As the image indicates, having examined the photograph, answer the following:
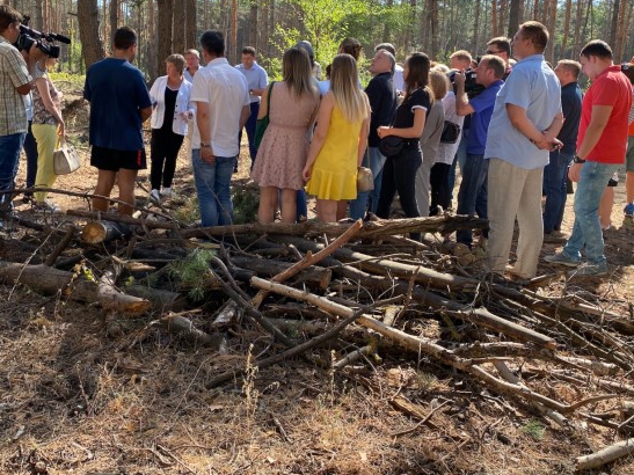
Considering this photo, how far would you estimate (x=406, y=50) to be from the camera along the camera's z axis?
1318 inches

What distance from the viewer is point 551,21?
24.3 m

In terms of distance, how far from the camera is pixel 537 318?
4.01 m

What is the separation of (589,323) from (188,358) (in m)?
2.60

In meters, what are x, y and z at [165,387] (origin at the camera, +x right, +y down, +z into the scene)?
(-0.83, 0.82, 3.17)

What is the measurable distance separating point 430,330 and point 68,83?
14.8 meters

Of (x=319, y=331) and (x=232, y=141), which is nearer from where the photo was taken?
(x=319, y=331)

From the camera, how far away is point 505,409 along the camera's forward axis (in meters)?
3.19

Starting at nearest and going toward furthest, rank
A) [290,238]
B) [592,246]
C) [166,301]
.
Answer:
[166,301]
[290,238]
[592,246]

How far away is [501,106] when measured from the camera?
15.6 feet

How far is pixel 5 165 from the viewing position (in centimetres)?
509

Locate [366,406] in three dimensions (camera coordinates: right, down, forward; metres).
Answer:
(0.26, 0.89, 3.13)

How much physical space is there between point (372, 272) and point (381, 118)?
205 cm

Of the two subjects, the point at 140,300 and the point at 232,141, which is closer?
the point at 140,300

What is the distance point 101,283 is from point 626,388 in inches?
128

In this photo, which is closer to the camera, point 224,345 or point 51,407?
point 51,407

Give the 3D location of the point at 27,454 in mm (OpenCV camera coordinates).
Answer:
(-1316, 985, 2612)

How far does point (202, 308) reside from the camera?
398 cm

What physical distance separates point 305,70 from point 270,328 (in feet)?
7.72

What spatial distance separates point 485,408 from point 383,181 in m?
3.37

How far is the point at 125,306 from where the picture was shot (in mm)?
3625

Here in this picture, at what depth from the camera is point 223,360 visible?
338cm

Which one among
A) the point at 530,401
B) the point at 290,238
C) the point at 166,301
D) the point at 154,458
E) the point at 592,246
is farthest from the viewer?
the point at 592,246
